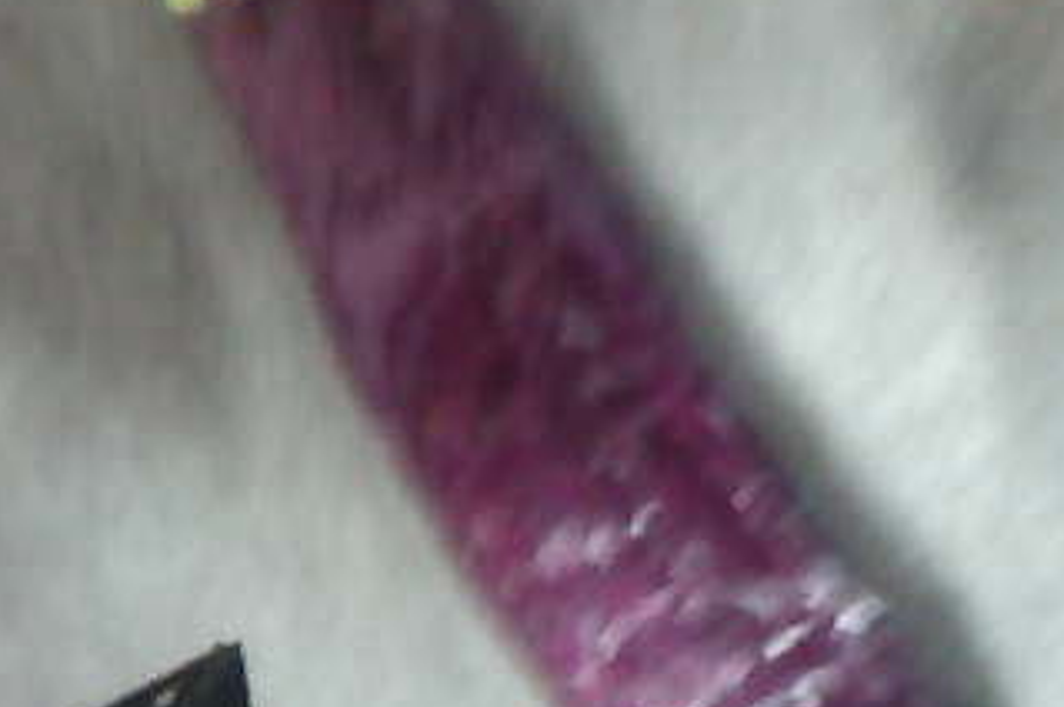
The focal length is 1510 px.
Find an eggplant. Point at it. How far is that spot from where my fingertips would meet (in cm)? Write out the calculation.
Where the fingertips would meet: at (751, 688), depth ~ 13.3 cm
Eggplant: at (658, 585), depth ~ 15.0 cm
Ahead = object depth - fingertip depth = 15.0 - 13.3 = 1.7 cm
Right of the fingertips ~ -0.9 cm
Down from the fingertips ~ -0.7 cm
Total distance = sqrt(ahead**2 + right**2 + down**2) = sqrt(1.7**2 + (-0.9)**2 + (-0.7)**2) = 2.0 cm
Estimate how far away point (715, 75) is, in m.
0.176
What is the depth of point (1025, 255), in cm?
18.6
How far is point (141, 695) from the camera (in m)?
0.118
